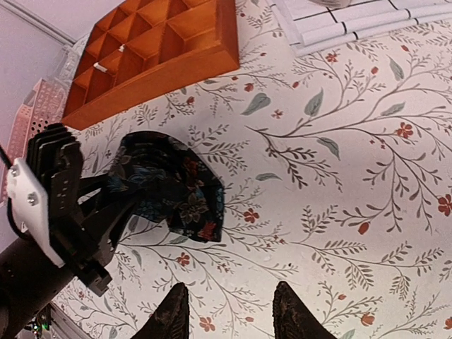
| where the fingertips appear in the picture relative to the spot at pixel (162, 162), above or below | below |
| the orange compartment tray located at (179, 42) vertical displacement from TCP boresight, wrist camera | 0.118 metres up |
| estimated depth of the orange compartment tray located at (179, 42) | 0.312 metres |
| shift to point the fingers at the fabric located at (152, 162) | 0.065 metres to the left, 0.005 metres up |
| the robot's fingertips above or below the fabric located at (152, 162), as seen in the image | below |
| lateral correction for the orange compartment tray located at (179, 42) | 0.068 metres to the left |
